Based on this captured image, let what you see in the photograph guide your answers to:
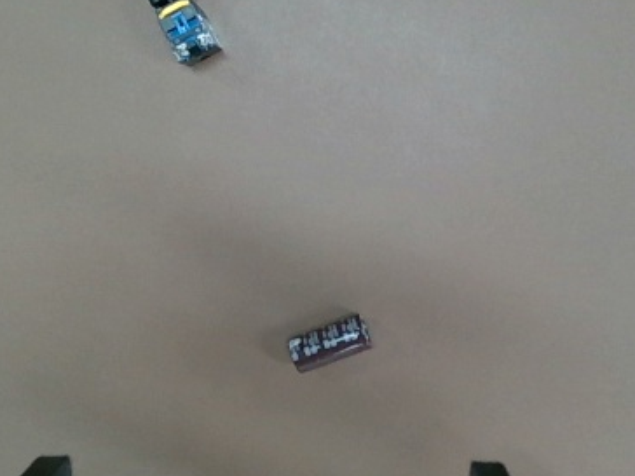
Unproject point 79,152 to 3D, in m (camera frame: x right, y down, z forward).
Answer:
(-0.190, -0.068, 0.539)

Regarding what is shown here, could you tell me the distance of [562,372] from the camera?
0.553m

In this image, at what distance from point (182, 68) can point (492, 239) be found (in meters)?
0.279

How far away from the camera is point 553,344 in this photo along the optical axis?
1.802 feet

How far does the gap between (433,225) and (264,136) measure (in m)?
0.151

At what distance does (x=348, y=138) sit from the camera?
0.528m

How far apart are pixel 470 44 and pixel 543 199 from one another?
0.439 feet

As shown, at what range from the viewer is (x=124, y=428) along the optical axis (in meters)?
0.578

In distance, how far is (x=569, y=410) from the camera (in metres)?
0.559

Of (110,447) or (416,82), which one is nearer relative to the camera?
(416,82)

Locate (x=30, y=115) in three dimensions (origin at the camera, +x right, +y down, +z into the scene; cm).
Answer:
(-22.8, -9.7, 53.5)

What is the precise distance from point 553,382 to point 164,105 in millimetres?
387

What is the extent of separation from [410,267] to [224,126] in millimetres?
186

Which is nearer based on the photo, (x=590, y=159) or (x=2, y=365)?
(x=590, y=159)

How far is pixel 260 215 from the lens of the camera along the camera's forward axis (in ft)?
1.776

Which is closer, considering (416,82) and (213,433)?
(416,82)

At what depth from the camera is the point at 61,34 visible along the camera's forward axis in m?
0.524

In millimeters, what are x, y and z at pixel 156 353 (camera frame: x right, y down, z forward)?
(-135, 96, 565)

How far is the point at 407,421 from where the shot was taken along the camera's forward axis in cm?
56.6

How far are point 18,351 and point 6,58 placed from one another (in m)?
0.241

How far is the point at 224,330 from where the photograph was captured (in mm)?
559
